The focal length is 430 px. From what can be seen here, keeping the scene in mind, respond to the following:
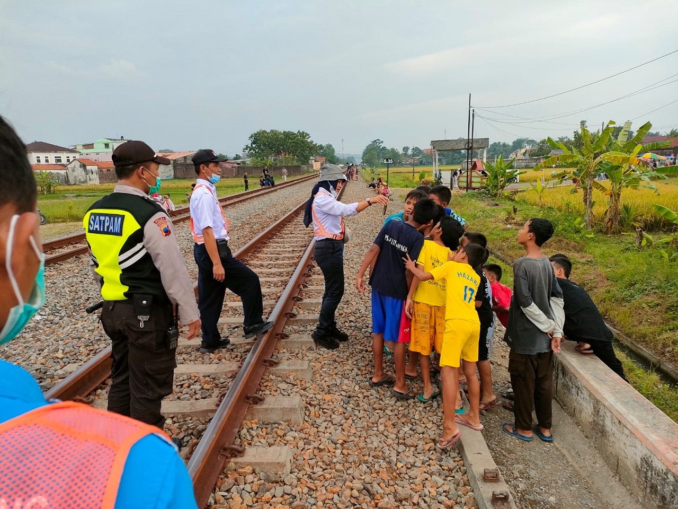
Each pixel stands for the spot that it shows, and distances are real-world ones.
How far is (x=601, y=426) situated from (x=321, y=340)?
264 centimetres

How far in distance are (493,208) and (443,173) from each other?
71.5 feet

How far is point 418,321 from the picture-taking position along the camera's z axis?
153 inches

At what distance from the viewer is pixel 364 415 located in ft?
11.8

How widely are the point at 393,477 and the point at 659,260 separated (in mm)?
7348

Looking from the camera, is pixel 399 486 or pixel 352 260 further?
pixel 352 260

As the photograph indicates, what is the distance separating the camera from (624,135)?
11.1 meters

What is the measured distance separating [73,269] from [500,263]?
8542mm

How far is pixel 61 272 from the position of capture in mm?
7582

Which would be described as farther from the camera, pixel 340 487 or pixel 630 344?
pixel 630 344

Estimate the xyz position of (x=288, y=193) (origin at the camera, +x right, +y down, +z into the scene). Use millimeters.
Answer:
(-2763, -3313, 23469)

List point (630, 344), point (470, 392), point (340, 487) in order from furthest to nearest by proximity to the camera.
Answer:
point (630, 344) > point (470, 392) > point (340, 487)

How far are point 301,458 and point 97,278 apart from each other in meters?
1.87

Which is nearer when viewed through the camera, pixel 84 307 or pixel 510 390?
pixel 510 390

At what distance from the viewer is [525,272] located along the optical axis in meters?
3.59

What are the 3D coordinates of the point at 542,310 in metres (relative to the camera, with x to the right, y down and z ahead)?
(1.72, 0.48, 3.63)

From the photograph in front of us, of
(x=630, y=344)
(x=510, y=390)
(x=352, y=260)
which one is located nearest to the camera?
(x=510, y=390)

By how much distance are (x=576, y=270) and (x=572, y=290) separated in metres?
4.69

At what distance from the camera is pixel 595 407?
11.3 ft

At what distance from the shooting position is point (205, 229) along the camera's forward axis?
162 inches

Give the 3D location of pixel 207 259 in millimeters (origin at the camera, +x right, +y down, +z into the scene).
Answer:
(-1345, 52, 4406)

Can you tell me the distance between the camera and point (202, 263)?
443 cm

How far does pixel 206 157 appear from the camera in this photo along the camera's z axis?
4.29 meters
